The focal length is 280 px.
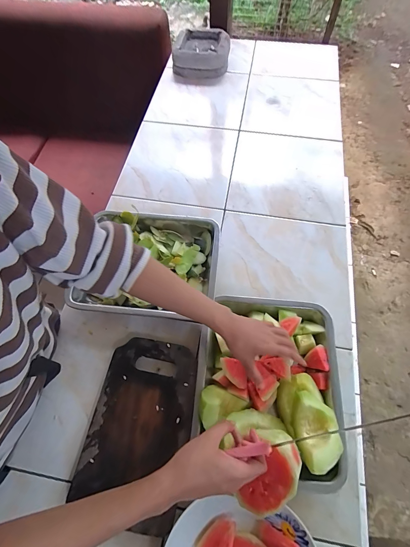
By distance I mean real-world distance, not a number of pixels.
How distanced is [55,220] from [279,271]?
0.481 m

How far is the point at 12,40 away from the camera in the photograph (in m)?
1.251

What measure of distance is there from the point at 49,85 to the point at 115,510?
170.6 centimetres

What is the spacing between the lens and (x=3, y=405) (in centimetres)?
31.6

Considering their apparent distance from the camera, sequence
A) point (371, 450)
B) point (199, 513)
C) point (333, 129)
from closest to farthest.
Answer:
point (199, 513) → point (333, 129) → point (371, 450)

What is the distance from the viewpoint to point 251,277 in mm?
630

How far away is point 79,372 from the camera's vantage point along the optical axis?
0.539 metres

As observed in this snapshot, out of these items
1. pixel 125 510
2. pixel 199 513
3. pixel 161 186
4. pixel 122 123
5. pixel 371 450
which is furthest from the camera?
pixel 122 123

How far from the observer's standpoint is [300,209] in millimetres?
716

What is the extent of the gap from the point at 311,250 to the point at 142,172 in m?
0.487

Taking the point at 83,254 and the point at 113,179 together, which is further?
the point at 113,179

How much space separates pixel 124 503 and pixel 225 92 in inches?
41.37

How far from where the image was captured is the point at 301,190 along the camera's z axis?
747mm

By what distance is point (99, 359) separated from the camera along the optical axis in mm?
554

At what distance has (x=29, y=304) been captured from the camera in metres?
0.306

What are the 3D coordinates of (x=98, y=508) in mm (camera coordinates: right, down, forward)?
(-108, 238, 286)

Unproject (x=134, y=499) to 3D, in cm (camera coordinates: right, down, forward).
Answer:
(-7.3, 23.5, 29.2)

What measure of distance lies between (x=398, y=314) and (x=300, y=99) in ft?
3.952

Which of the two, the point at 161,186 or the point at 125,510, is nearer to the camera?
the point at 125,510

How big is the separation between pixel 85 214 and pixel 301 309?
42.9 cm

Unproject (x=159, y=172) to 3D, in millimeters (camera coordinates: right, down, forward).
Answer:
(-126, -278, 780)

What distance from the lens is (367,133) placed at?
6.709 feet

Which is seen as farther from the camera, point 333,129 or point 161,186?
point 333,129
